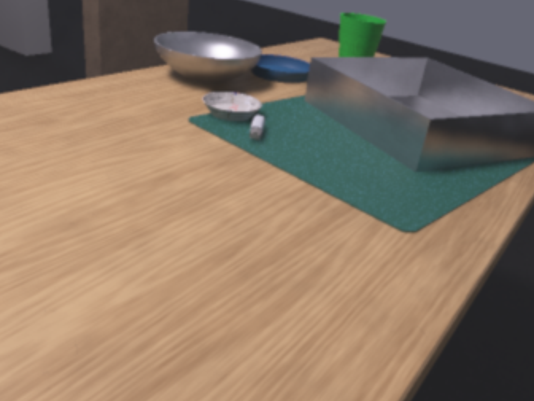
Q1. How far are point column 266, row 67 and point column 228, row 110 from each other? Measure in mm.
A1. 295

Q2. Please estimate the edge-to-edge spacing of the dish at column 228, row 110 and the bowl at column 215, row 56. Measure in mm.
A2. 53

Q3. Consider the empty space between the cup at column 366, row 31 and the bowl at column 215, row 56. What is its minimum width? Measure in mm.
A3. 193

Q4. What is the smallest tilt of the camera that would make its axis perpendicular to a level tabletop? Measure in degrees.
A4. 62

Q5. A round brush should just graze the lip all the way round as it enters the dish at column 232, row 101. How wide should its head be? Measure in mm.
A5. 71

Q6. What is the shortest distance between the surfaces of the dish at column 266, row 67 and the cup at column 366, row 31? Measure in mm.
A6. 85

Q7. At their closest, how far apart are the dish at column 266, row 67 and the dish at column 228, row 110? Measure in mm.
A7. 149

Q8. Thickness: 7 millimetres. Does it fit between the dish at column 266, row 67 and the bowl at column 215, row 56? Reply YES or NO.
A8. YES.

